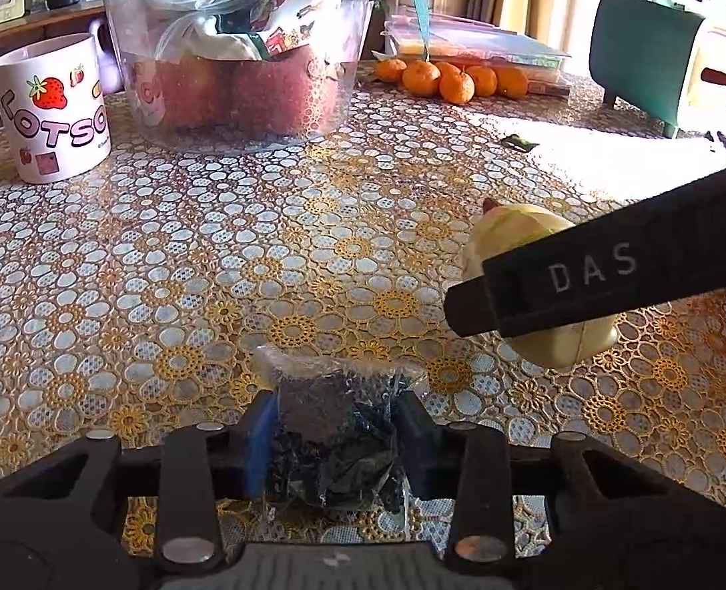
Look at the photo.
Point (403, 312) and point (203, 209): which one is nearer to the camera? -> point (403, 312)
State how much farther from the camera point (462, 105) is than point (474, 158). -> about 94 millimetres
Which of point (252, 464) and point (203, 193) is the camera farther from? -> point (203, 193)
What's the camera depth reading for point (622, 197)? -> about 330 millimetres
